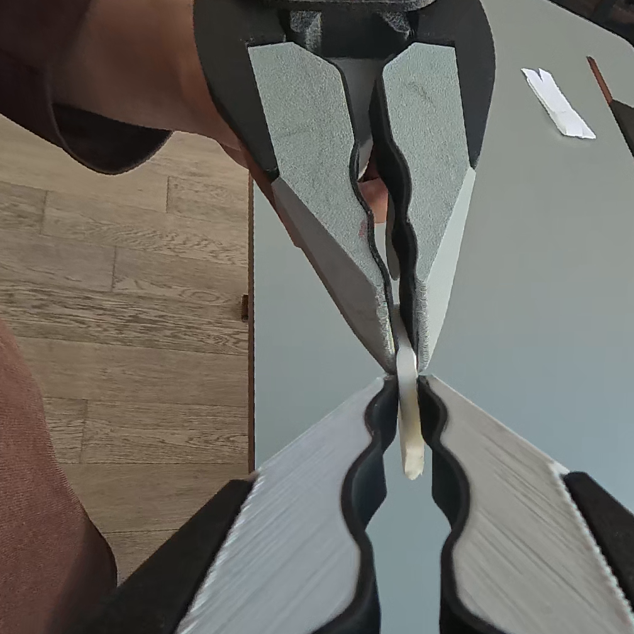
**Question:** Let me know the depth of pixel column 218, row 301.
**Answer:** around 162.4 centimeters

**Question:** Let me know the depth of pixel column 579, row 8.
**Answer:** around 410.0 centimeters

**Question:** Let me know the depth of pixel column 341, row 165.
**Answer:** around 16.1 centimeters

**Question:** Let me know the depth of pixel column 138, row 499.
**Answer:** around 120.7 centimeters

